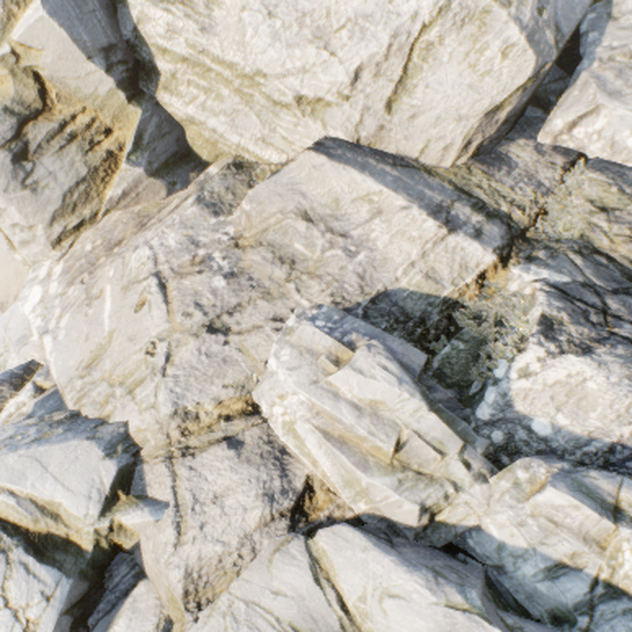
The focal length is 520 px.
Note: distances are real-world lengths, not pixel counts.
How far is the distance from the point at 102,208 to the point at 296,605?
12.8m

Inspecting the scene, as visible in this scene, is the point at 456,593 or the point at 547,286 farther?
the point at 547,286

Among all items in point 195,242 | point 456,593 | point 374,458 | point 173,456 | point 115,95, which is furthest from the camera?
point 115,95

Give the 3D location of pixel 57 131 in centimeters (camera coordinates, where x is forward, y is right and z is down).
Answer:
(1481, -761, -537)

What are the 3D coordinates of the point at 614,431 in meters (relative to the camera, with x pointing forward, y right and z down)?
(8.57, 4.42, 1.81)

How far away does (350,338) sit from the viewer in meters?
9.02

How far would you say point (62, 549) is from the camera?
28.8ft

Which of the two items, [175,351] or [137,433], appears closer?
[137,433]

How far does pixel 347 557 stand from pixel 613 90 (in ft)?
37.7

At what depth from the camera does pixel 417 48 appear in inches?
499

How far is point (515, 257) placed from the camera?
1109 cm

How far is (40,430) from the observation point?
1059 cm

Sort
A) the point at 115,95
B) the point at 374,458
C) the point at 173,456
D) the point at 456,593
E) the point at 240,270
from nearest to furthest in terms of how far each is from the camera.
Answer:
the point at 456,593, the point at 374,458, the point at 173,456, the point at 240,270, the point at 115,95

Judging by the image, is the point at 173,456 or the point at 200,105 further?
the point at 200,105

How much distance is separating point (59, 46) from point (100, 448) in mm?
10465

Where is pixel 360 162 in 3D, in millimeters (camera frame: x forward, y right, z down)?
(12691, 889, -3471)

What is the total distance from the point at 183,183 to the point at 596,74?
10091mm

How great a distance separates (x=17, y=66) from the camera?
14.0m

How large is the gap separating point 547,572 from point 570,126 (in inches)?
392

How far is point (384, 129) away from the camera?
13363 mm

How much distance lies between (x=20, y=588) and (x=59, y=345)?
6594 mm

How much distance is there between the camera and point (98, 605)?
851 centimetres

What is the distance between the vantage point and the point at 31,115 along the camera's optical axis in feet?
47.6
